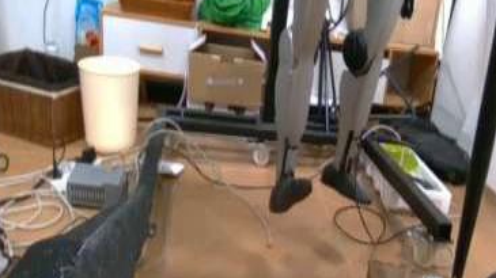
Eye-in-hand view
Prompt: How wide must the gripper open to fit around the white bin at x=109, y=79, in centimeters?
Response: 21.5 centimeters.

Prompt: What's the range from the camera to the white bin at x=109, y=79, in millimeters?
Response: 1723 millimeters.

